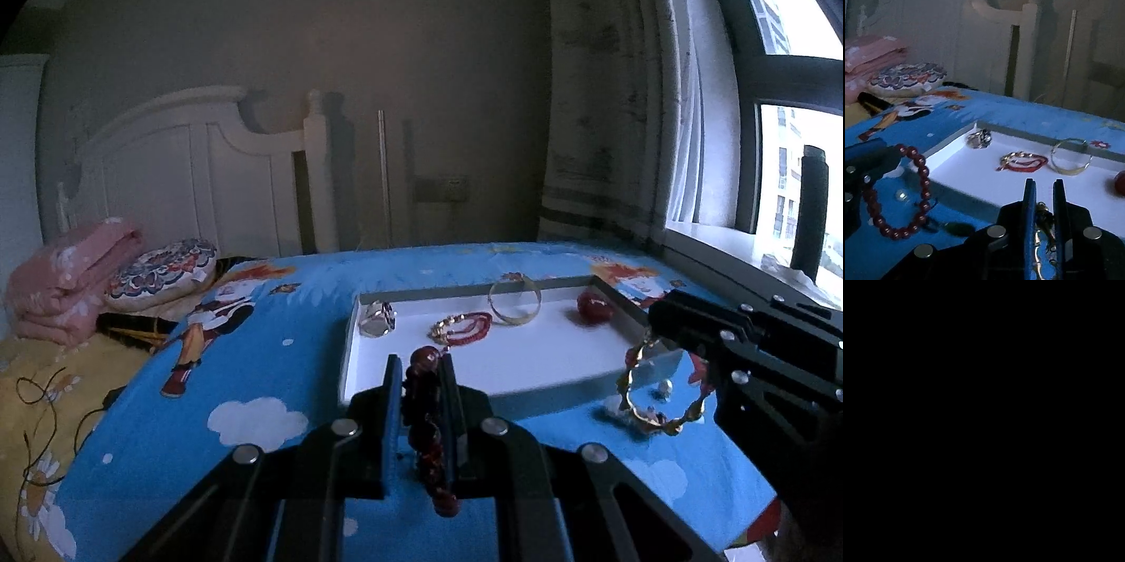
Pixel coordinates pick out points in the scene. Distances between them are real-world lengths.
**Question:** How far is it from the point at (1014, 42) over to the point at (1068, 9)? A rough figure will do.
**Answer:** My estimate is 300 millimeters.

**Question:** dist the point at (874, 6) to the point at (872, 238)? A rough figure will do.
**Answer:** It's about 1811 millimeters.

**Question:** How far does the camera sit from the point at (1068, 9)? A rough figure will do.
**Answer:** Depth: 868 millimeters.

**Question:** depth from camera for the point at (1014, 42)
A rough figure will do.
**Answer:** It's 1035 millimeters away.

